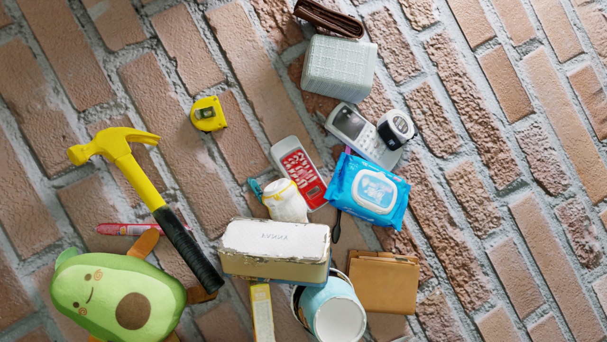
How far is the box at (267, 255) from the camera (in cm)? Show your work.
Endpoints: (217, 246), (331, 256)
Actual size ≈ 17.8 cm
Apparent size = √((331 - 217)² + (256 - 246)²) = 114 px
Focal length ≈ 440 px
Depth = focal length · actual size / apparent size = 440 · 17.8 / 114 = 68.7 cm
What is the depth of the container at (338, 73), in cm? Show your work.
Endpoints: (303, 62), (373, 74)
Actual size ≈ 12.3 cm
Apparent size = √((373 - 303)² + (74 - 62)²) = 71 px
Depth = focal length · actual size / apparent size = 440 · 12.3 / 71 = 76.2 cm
